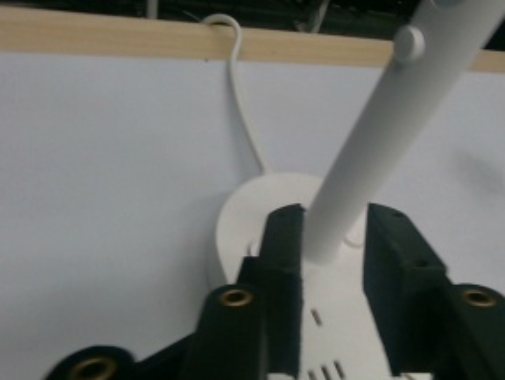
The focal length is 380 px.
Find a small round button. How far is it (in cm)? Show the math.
Location: (408, 39)
Edge pixels: (409, 25), (409, 62)
Size in pixels = 62 - 25 = 37 px
Actual size ≈ 1.0 cm
Depth = focal length × actual size / size in pixels = 380 × 1.0 / 37 = 10.3 cm
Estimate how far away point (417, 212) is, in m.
0.290
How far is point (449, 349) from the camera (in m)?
0.065
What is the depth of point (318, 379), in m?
0.155
